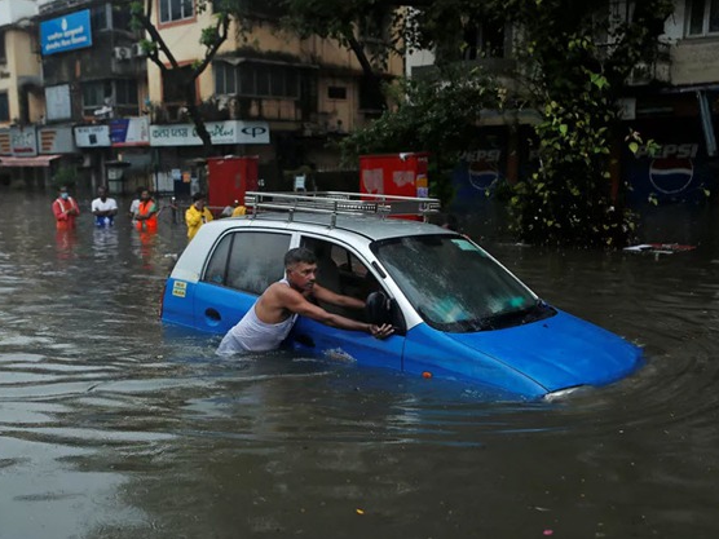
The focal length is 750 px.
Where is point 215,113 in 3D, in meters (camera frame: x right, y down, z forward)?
(-6.34, -6.88, 33.09)

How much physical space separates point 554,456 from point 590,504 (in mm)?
520

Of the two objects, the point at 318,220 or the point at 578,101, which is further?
the point at 578,101

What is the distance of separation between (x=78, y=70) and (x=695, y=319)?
129 ft

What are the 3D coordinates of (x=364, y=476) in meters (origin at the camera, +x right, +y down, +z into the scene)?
(0.02, 1.06, 3.85)

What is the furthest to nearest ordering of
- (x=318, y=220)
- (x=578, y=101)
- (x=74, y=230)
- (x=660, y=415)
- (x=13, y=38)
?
(x=13, y=38), (x=74, y=230), (x=578, y=101), (x=318, y=220), (x=660, y=415)

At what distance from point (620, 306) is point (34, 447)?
646 centimetres

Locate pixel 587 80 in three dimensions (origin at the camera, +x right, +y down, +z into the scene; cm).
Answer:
(400, -331, 1309)

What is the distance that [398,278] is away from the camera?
5.15m

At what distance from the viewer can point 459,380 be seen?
15.3ft

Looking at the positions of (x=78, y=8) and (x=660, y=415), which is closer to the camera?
(x=660, y=415)

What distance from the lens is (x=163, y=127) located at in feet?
118

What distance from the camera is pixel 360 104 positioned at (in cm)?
3688

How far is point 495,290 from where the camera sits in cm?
548

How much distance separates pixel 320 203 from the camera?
20.8ft

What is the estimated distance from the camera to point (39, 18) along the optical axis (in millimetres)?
41718

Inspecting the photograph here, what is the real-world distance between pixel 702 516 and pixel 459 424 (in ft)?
4.76

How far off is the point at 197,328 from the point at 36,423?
183 cm

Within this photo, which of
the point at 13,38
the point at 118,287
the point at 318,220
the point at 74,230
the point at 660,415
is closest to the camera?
the point at 660,415

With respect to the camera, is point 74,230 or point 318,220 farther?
point 74,230

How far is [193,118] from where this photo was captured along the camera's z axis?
29327 millimetres

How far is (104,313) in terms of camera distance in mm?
8651

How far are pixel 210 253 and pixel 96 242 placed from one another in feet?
37.6
